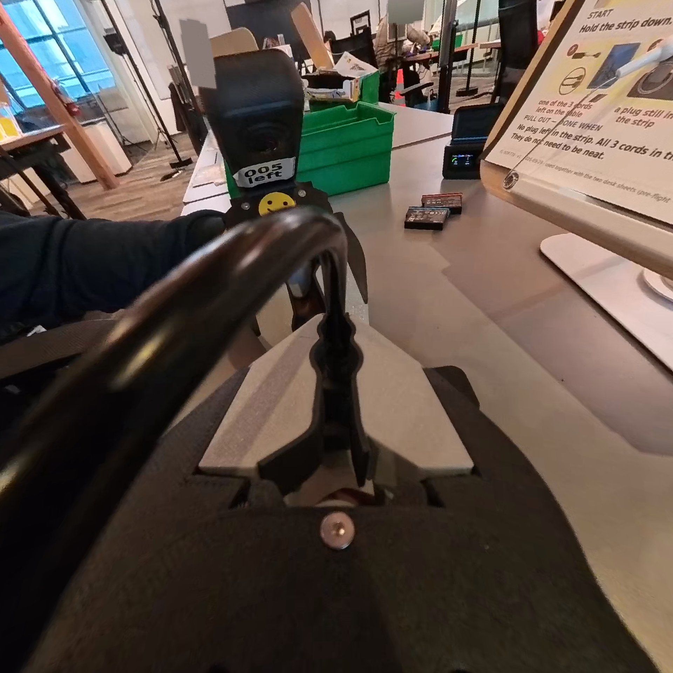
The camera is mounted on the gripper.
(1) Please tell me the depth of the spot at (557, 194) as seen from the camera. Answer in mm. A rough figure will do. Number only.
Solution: 189
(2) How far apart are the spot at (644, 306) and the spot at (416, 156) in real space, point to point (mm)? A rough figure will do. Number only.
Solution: 529
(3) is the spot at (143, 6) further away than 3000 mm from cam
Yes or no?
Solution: yes
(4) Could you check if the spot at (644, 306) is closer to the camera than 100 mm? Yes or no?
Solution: no
